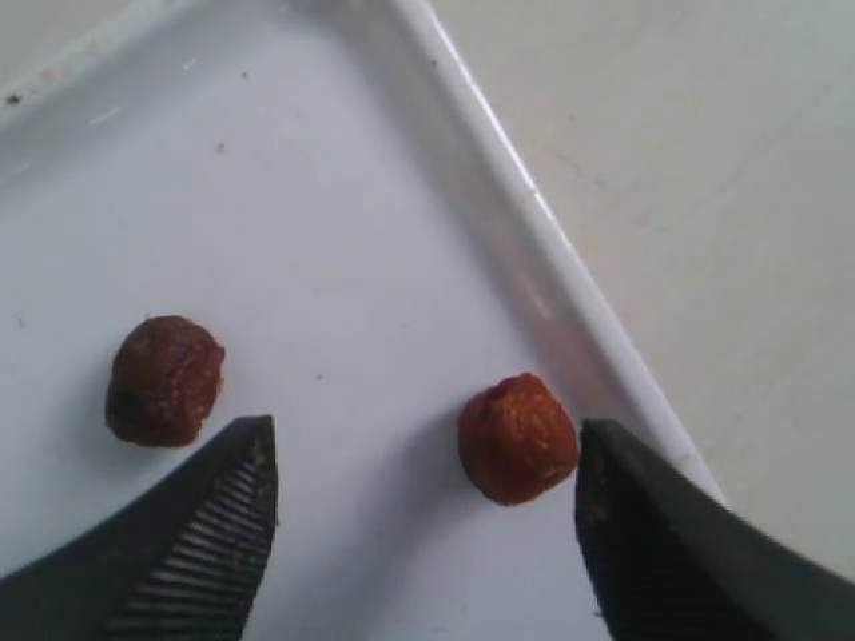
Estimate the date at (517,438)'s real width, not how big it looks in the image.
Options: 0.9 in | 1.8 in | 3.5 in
0.9 in
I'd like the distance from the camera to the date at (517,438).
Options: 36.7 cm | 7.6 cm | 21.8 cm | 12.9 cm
12.9 cm
